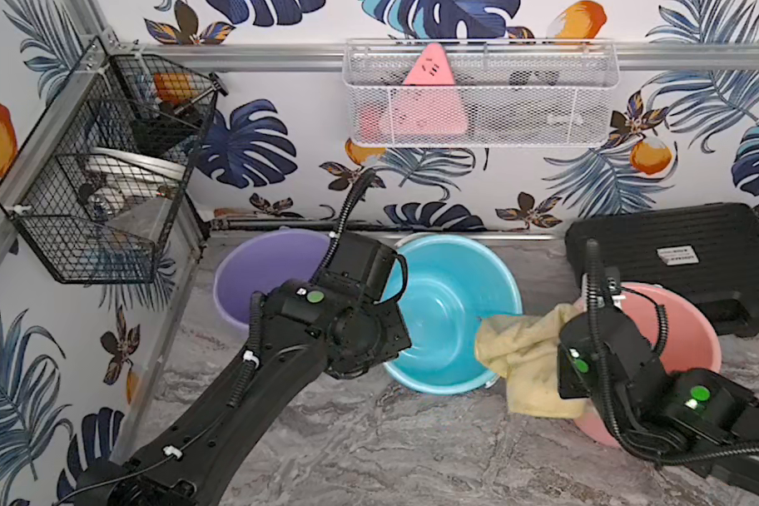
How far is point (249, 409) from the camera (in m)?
0.50
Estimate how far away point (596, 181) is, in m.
1.17
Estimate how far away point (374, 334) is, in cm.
71.7
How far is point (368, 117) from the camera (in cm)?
90.1
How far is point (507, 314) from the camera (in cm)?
86.9
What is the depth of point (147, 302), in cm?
111.7
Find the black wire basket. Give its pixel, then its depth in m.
(91, 195), 0.850 m
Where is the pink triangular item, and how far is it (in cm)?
(431, 110), 89.0 cm
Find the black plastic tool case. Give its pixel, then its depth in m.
(726, 253), 1.119 m
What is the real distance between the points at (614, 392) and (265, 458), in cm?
60.5
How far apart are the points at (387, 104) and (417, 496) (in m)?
0.57
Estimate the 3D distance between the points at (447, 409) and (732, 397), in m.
0.54
